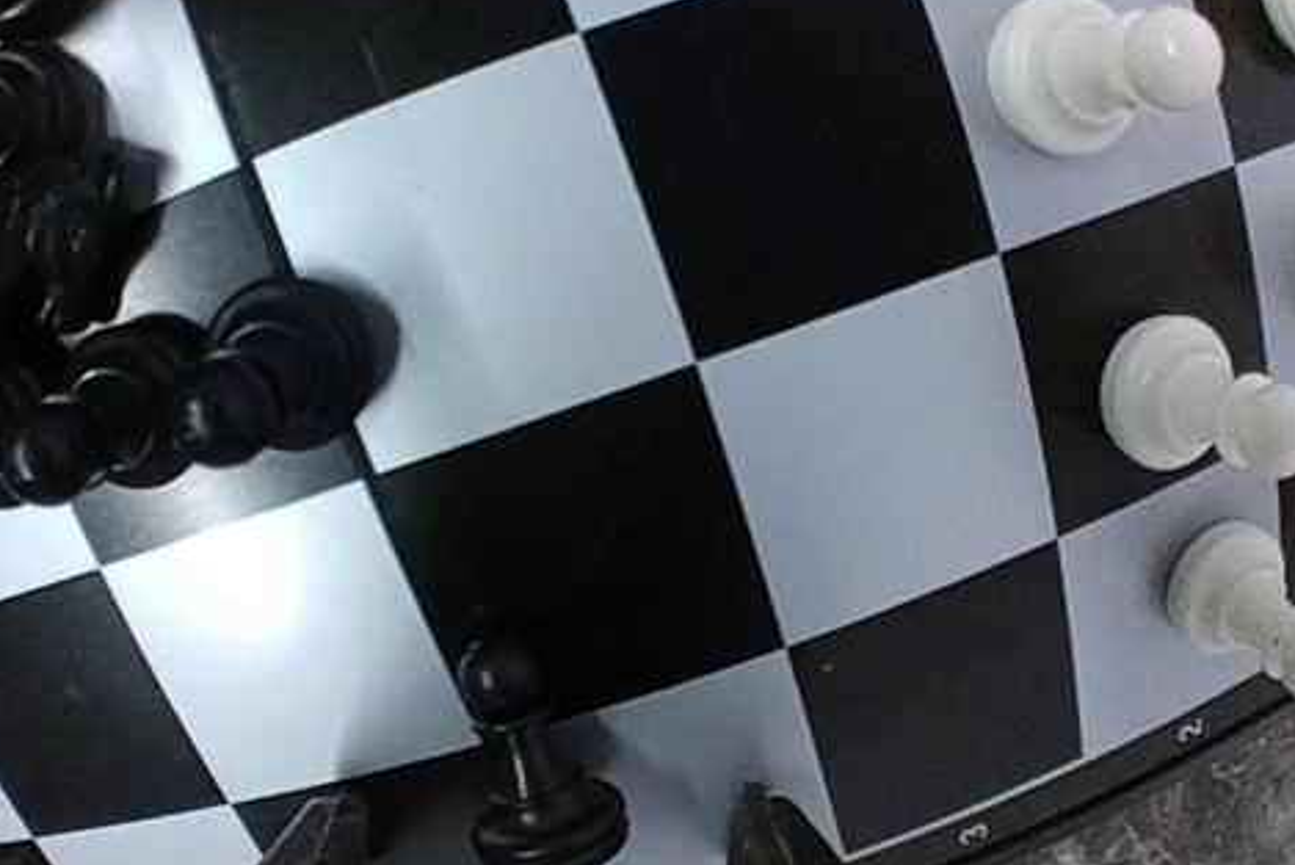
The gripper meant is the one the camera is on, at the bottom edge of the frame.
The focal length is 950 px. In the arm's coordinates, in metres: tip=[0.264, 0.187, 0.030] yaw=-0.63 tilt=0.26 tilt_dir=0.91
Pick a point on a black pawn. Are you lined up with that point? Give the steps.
Black pawn: pixel (550, 824)
Going straight down, the gripper lands at: (549, 844)
Offset right in the picture ≈ 0.000 m
Offset up in the picture ≈ 0.009 m
Picture right, in the arm's axes = (cos(yaw), sin(yaw)) = (cos(-0.63), sin(-0.63)) = (0.808, -0.589)
Picture up, in the arm's axes = (-sin(yaw), cos(yaw)) = (0.589, 0.808)
Move = offset right × picture right + offset up × picture up = 0.000 × (0.808, -0.589) + 0.009 × (0.589, 0.808) = (0.005, 0.007) m
Target = tip + move = (0.264, 0.187) + (0.005, 0.007) = (0.269, 0.194) m
Length of the move = √(0.005² + 0.007²) = 0.009 m
Lined up (within 0.02 m)? 0.009 < 0.02, so yes
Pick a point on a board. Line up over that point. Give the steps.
Board: pixel (556, 29)
Going straight down, the gripper lands at: (549, 844)
Offset right in the picture ≈ 0.001 m
Offset up in the picture ≈ 0.082 m
Picture right, in the arm's axes = (cos(yaw), sin(yaw)) = (cos(-0.63), sin(-0.63)) = (0.808, -0.589)
Picture up, in the arm's axes = (-sin(yaw), cos(yaw)) = (0.589, 0.808)
Move = offset right × picture right + offset up × picture up = 0.001 × (0.808, -0.589) + 0.082 × (0.589, 0.808) = (0.049, 0.066) m
Target = tip + move = (0.264, 0.187) + (0.049, 0.066) = (0.313, 0.253) m
Length of the move = √(0.049² + 0.066²) = 0.082 m
Already lined up (within 0.02 m)? 0.082 ≥ 0.02, so no
